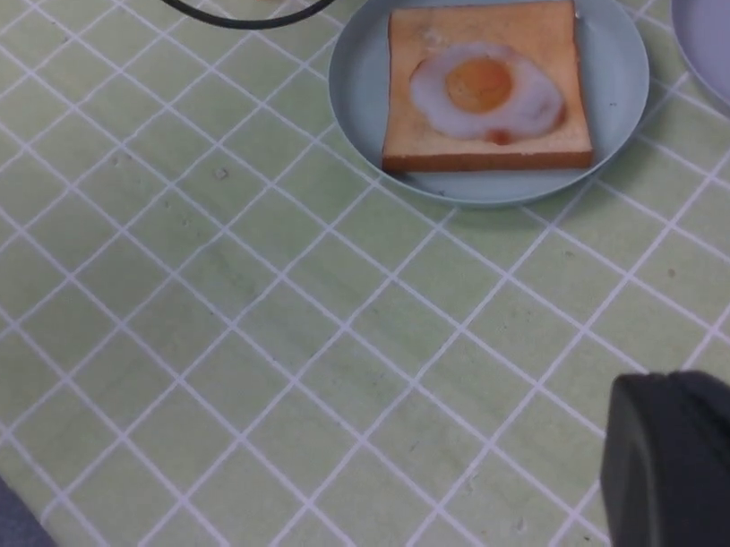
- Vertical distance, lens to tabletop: 400 millimeters.
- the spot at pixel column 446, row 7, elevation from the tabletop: 19 millimeters.
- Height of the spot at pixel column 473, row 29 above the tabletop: 20 millimeters.
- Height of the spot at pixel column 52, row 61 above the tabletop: 0 millimeters.
